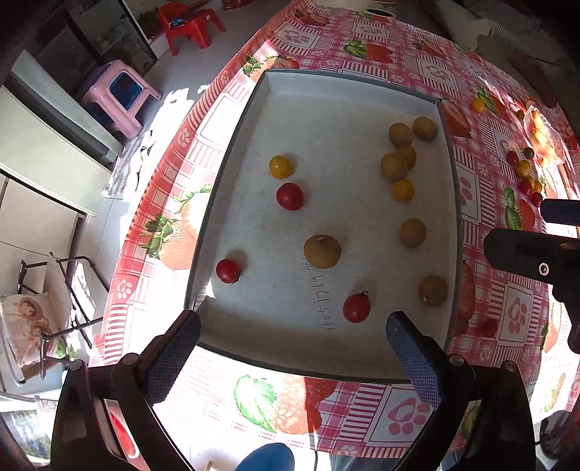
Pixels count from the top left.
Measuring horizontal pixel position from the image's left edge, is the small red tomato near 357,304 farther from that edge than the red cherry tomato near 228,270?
Yes.

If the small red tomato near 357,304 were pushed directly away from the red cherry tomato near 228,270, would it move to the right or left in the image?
Right.

